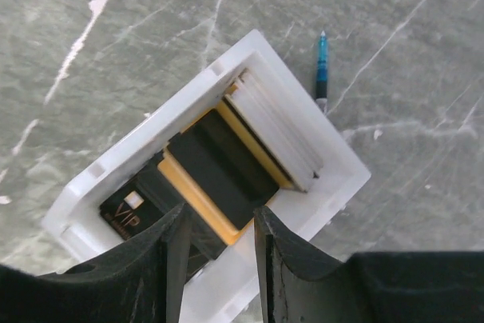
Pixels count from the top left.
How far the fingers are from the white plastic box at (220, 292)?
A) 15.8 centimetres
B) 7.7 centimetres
B

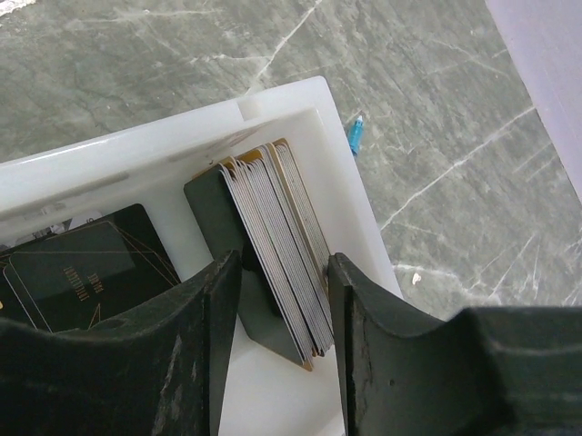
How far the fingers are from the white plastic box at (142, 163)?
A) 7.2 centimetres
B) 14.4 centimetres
A

